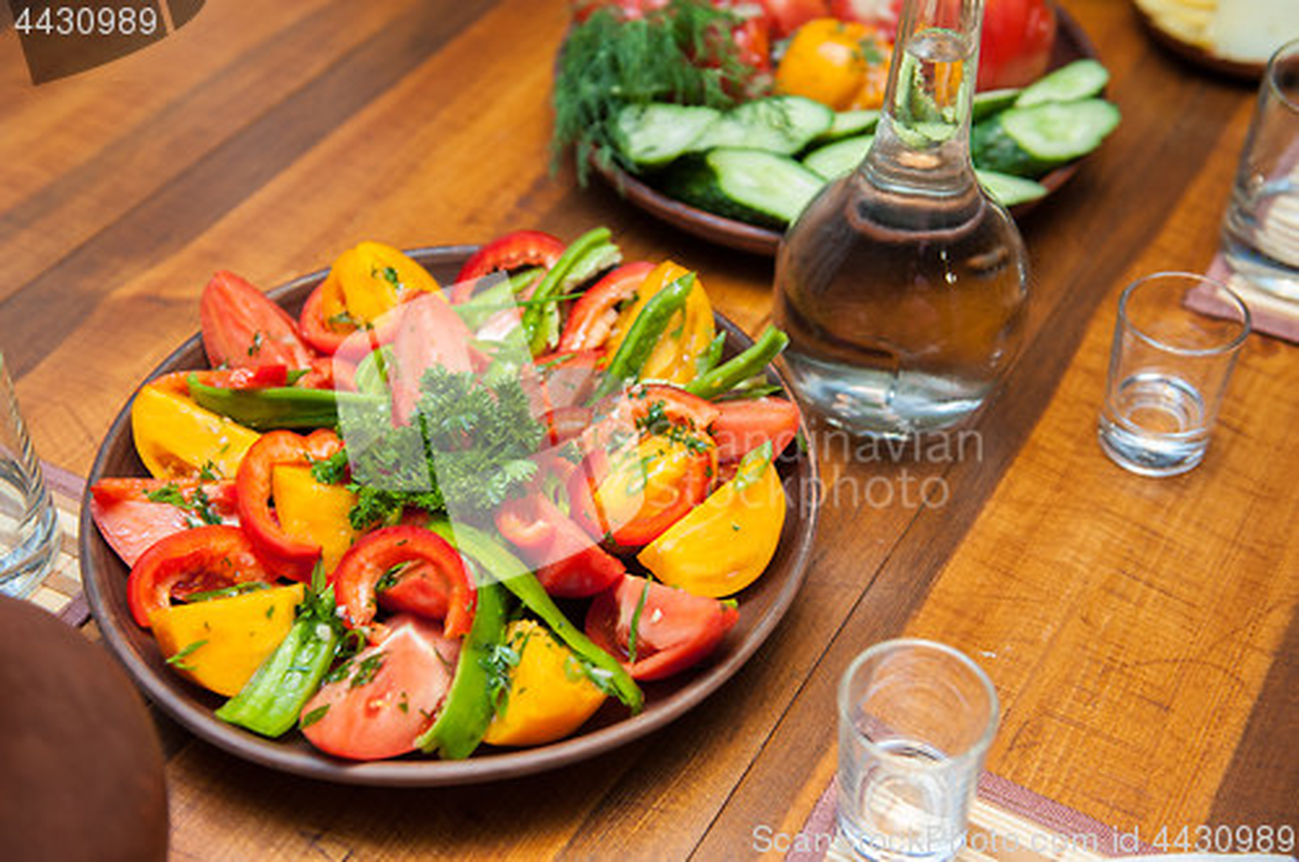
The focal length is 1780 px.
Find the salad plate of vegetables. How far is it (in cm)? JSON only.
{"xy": [450, 510], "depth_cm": 64.3}
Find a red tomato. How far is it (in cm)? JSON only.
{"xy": [385, 694], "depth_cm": 60.2}
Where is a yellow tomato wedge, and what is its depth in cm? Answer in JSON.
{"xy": [224, 634], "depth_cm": 61.4}
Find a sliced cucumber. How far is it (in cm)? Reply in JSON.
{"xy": [744, 185], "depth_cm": 83.0}
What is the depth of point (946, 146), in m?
0.684
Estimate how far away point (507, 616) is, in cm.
63.6
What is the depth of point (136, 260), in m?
0.863
